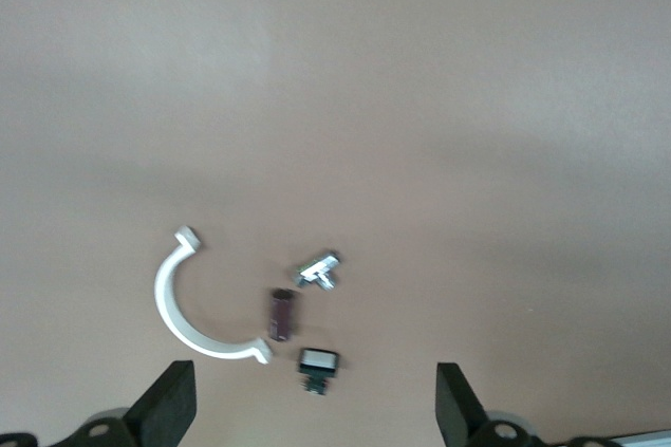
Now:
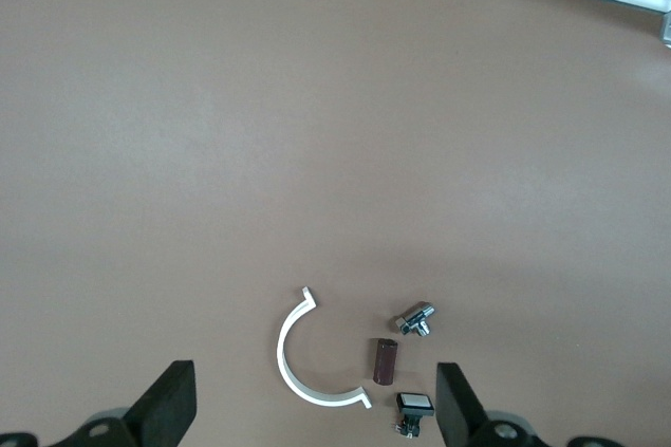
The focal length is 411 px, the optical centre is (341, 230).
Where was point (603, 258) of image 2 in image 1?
[577, 208]
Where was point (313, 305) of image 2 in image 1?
[194, 251]
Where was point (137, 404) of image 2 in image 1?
on the gripper
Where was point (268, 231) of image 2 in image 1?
[138, 159]
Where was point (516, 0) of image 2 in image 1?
out of view
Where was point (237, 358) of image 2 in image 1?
[123, 298]
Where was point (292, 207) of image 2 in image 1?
[162, 130]
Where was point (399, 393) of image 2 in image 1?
[303, 348]
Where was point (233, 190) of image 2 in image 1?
[91, 108]
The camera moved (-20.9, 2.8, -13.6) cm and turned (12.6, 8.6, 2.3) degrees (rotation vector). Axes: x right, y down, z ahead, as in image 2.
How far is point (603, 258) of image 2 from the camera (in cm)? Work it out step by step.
Match in image 1: (577, 208)
Lens distortion: small
Without the rotation = (577, 208) rotated by (-12.6, -8.6, -2.3) degrees = (503, 290)
Parallax in x = 503 − 603 = -100 px
Pixels from centre = 503 − 341 = 162 px
Depth = (focal length × move right − pixels from centre × move ahead) ÷ parallax = (411 × (-20.9) − 162 × (-13.6)) ÷ (-100) = (-8589.9 − (-2203.2)) ÷ (-100) = -6386.7 ÷ (-100) = 63.9 cm
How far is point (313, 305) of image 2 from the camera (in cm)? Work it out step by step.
Match in image 1: (194, 251)
Lens distortion: small
Without the rotation = (194, 251) rotated by (-12.6, -8.6, -2.3) degrees = (115, 357)
Parallax in x = 115 − 313 = -198 px
Pixels from centre = 115 − 341 = -226 px
Depth = (focal length × move right − pixels from centre × move ahead) ÷ parallax = (411 × (-20.9) − (-226) × (-13.6)) ÷ (-198) = (-8589.9 − 3073.6) ÷ (-198) = -11663.5 ÷ (-198) = 58.9 cm
